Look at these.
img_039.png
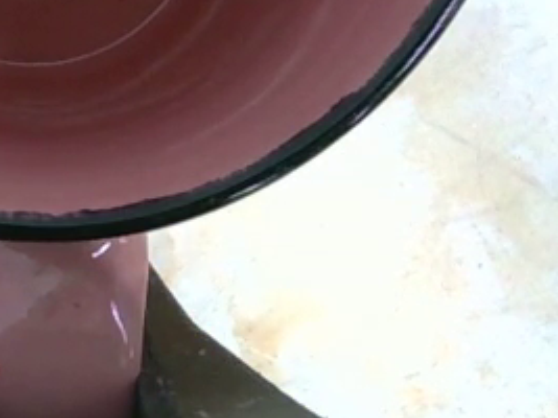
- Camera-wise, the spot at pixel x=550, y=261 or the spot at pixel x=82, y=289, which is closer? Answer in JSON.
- {"answer": "spot at pixel x=82, y=289"}
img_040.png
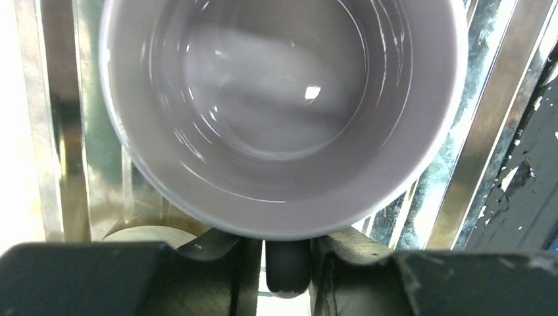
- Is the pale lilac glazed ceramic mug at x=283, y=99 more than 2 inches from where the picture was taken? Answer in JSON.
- {"answer": true}
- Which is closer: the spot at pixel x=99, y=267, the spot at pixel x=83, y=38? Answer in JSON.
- {"answer": "spot at pixel x=99, y=267"}
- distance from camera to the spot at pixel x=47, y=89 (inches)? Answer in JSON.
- {"answer_in": 5.7}
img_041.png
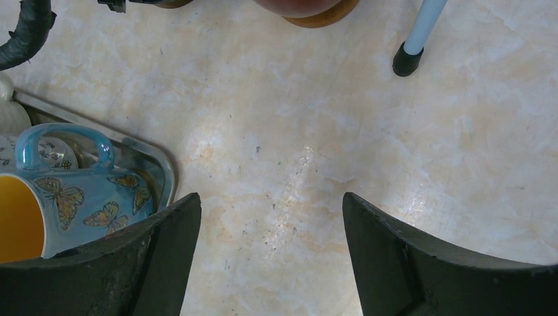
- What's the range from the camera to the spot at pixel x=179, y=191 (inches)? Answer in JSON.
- {"answer_in": 12.0}
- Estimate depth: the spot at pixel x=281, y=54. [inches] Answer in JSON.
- {"answer_in": 10.6}
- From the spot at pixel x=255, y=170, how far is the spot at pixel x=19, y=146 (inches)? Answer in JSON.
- {"answer_in": 7.6}
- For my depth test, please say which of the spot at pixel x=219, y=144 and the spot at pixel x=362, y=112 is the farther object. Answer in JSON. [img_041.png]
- {"answer": "spot at pixel x=219, y=144"}
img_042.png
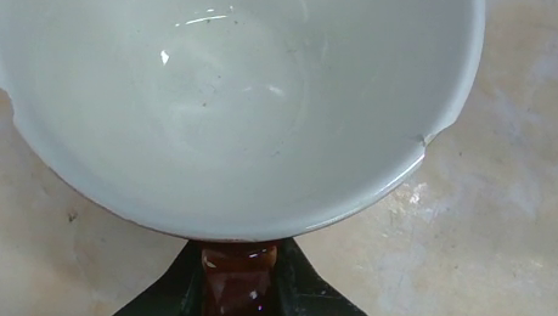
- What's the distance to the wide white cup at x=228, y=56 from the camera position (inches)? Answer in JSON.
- {"answer_in": 6.8}
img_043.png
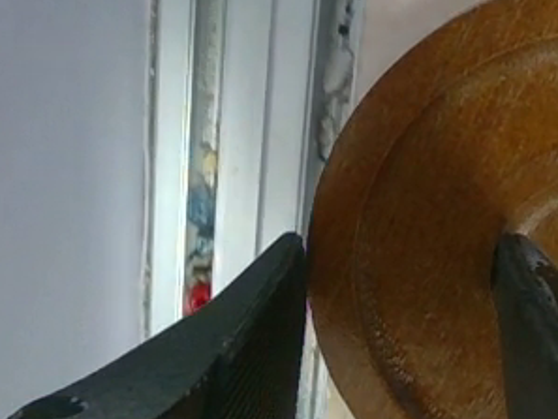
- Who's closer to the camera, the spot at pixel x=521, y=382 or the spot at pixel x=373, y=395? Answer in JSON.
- {"answer": "spot at pixel x=521, y=382"}
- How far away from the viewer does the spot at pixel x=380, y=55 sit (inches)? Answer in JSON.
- {"answer_in": 5.8}
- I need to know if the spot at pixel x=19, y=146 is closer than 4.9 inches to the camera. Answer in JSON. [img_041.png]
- {"answer": false}
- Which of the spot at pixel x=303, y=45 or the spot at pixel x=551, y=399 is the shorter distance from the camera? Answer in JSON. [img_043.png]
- {"answer": "spot at pixel x=551, y=399"}
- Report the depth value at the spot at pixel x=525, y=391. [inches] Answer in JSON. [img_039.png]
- {"answer_in": 9.7}
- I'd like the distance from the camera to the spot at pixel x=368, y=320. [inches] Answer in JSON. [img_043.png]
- {"answer_in": 6.0}
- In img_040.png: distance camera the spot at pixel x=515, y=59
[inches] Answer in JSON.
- {"answer_in": 6.1}
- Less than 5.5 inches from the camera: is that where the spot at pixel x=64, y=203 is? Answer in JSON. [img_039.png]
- {"answer": true}
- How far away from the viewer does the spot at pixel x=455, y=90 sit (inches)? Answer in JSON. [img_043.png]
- {"answer_in": 5.3}
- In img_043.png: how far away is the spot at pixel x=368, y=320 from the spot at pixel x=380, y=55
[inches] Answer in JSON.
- {"answer_in": 1.9}
